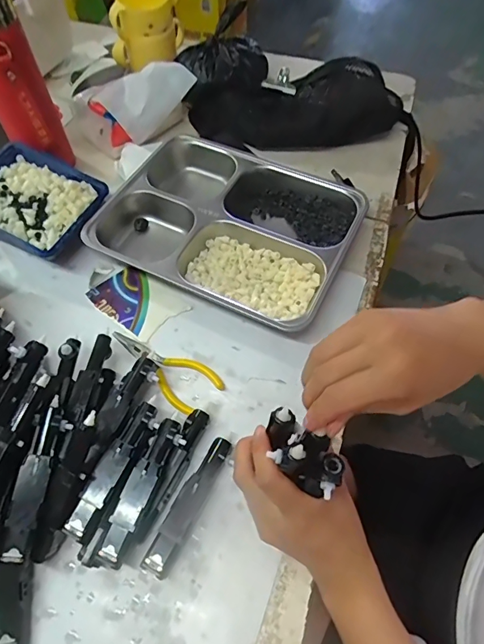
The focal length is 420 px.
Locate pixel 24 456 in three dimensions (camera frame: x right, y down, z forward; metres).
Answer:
(-0.173, 0.107, 0.331)

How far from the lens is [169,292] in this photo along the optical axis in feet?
1.541

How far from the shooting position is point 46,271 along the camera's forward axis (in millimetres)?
487

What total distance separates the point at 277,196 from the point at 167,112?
20.6 cm

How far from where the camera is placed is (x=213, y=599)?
1.109ft

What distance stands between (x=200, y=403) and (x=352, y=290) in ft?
0.692

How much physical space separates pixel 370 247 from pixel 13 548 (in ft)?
1.500

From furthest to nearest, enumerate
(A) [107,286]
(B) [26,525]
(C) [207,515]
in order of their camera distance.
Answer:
(A) [107,286]
(C) [207,515]
(B) [26,525]

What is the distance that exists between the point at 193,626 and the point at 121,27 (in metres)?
0.719

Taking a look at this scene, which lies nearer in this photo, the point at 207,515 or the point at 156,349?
the point at 207,515

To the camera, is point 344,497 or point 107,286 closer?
point 344,497

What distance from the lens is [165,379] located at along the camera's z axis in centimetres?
42.4

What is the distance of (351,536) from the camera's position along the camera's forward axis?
321mm

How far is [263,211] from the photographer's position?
52.7 centimetres

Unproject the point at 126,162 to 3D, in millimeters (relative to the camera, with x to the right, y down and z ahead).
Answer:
(-149, -206, 537)

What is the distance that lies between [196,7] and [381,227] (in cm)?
144.6

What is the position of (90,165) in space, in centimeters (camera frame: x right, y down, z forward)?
(-21.2, -22.0, 58.6)

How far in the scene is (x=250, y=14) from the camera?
176.0 cm

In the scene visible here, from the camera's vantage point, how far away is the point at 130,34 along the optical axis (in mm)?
591

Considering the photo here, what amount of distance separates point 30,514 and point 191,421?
14.7 centimetres

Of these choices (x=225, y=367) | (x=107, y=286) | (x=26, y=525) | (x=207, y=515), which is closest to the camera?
(x=26, y=525)

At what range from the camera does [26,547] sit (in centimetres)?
31.9

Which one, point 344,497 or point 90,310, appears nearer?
point 344,497
